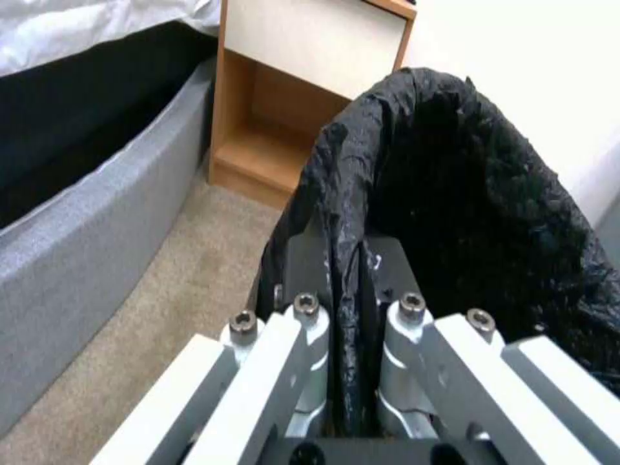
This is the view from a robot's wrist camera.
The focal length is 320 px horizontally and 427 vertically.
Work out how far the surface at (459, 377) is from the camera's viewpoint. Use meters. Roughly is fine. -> Approx. 0.06 meters.
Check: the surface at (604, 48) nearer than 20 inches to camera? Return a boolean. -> False
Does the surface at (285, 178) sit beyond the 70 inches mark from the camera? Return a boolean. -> False
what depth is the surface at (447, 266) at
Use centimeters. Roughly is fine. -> Approx. 23 centimeters.
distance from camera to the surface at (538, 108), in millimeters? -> Approx. 955 millimeters.
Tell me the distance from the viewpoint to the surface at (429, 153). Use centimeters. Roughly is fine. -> Approx. 19 centimeters.
